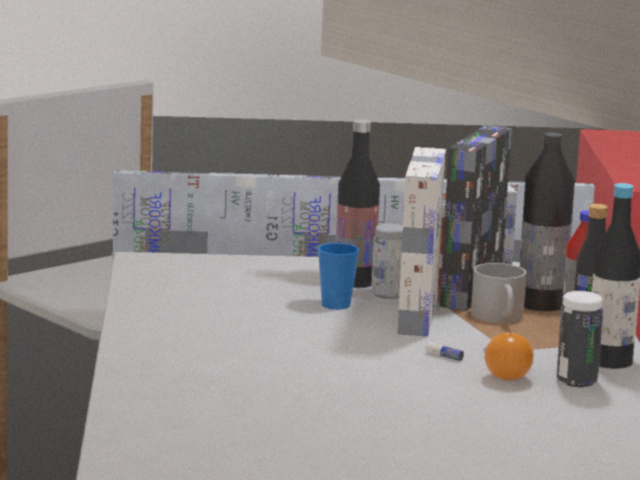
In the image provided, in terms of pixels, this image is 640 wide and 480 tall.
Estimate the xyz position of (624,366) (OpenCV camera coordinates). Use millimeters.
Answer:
(501, 208, 3684)

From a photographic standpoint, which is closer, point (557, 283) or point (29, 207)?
point (557, 283)

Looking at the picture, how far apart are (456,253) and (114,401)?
2.530ft

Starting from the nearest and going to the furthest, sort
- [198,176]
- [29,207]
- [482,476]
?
[482,476]
[198,176]
[29,207]

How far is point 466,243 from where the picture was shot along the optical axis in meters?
3.915

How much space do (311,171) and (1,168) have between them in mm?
3023

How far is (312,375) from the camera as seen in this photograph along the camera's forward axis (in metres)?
3.591

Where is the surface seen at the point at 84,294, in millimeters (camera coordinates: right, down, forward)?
(-495, 115, 4711)

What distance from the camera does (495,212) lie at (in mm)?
4025

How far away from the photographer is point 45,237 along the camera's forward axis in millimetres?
4839

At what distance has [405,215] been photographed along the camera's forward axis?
12.298 feet

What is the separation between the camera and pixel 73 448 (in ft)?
16.772

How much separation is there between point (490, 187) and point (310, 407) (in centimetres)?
70.8

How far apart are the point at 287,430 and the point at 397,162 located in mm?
4524

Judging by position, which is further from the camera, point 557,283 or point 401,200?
point 401,200

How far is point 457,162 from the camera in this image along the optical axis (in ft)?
12.745

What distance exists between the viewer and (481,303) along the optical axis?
389.2 centimetres

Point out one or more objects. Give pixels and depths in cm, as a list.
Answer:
- cup (337, 274): 390.1 cm
- mug (498, 293): 387.4 cm
